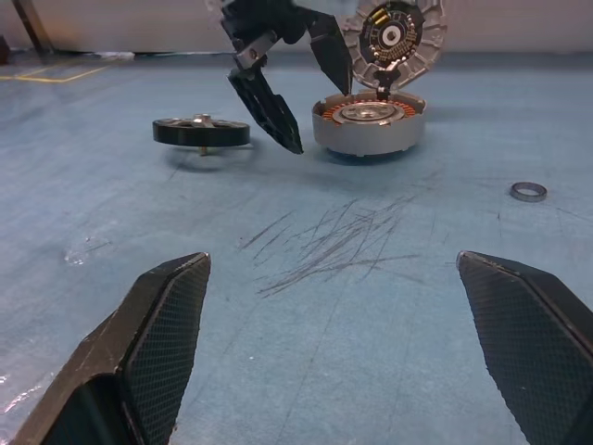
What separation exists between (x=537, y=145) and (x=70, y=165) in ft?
1.44

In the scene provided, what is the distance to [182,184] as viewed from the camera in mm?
311

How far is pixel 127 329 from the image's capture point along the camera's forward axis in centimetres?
6.7

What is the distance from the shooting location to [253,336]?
7.00 inches

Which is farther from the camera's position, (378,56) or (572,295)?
(378,56)

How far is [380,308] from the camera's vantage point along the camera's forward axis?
0.18 meters

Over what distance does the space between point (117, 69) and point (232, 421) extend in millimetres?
776

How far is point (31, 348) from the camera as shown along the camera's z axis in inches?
7.18

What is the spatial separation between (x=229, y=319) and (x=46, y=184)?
0.844 ft

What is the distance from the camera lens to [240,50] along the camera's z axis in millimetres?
273

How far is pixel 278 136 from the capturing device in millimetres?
305

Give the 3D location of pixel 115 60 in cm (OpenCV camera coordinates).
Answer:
(-39.7, -36.8, 81.5)

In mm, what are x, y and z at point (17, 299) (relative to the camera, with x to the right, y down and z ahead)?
(-160, 44, 211)

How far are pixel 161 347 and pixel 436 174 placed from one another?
26.3 cm

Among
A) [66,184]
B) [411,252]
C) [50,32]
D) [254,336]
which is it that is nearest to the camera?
[254,336]

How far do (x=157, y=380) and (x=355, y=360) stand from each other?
0.11 metres

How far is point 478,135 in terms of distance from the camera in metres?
0.34

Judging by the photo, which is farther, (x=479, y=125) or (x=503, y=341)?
(x=479, y=125)

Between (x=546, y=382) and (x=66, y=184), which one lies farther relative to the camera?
(x=66, y=184)

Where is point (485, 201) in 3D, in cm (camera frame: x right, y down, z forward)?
(13.3, -1.5, 25.0)

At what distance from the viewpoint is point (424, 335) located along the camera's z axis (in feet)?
0.55

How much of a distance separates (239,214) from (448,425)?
0.596 feet

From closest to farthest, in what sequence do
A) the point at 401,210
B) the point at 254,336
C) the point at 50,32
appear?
the point at 254,336, the point at 401,210, the point at 50,32
